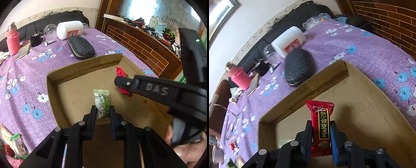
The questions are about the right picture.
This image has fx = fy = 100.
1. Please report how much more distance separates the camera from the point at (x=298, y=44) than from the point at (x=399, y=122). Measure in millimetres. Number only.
286
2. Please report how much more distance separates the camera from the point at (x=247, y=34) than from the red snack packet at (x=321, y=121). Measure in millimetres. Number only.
1135
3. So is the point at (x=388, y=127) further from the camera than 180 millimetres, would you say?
no
